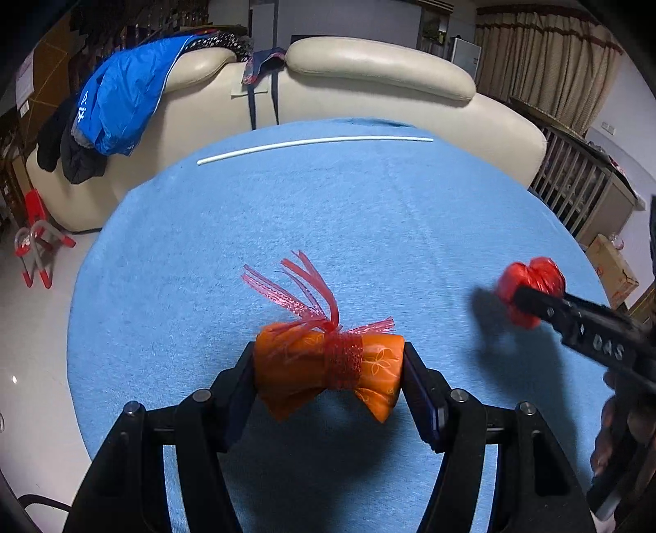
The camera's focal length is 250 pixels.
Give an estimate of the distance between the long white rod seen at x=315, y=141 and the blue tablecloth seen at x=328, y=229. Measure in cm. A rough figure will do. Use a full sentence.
Measured in 3D, the distance from the long white rod seen at x=315, y=141 to the blue tablecloth seen at x=328, y=229 is 29 cm.
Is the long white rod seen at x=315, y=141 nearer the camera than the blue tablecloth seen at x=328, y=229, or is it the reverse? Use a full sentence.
For the long white rod seen at x=315, y=141 versus the blue tablecloth seen at x=328, y=229, closer to the camera is the blue tablecloth.
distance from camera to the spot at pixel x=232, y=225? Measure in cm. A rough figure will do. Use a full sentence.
The estimated depth of the spot at pixel x=232, y=225 from the camera is 27 cm.
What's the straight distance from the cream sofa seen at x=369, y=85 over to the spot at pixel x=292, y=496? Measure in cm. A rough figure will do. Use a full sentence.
Measured point to point, the cream sofa seen at x=369, y=85 and the spot at pixel x=292, y=496 are 77 cm apart.
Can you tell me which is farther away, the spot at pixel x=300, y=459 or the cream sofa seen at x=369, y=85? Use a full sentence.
Ranking the spot at pixel x=300, y=459 and the cream sofa seen at x=369, y=85 by depth, the farther comes out as the cream sofa seen at x=369, y=85.
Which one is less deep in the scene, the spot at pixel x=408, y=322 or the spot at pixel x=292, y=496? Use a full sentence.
Measured from the camera, the closer of the spot at pixel x=408, y=322 and the spot at pixel x=292, y=496 is the spot at pixel x=292, y=496.
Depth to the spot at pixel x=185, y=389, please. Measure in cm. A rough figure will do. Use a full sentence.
The depth of the spot at pixel x=185, y=389 is 15 cm.
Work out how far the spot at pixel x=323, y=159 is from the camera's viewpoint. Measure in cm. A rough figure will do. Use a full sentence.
The spot at pixel x=323, y=159 sits 40 cm from the camera.
